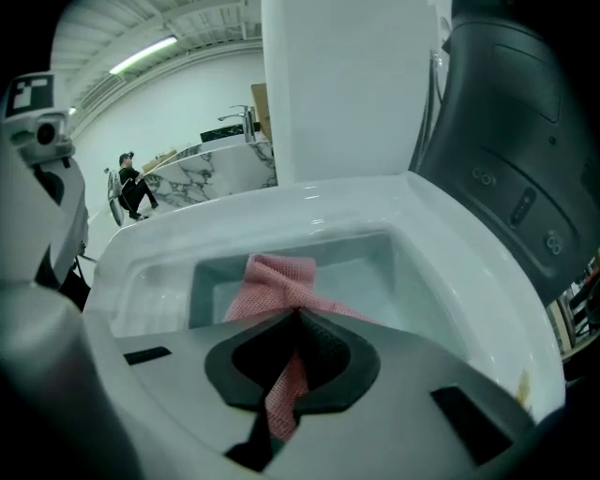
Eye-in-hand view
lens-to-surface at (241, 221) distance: 138 millimeters
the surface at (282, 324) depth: 91 millimeters
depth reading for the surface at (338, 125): 157 millimeters
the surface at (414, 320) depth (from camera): 101 millimeters
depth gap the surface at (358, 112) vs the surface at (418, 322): 51 millimeters
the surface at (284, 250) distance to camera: 131 millimeters
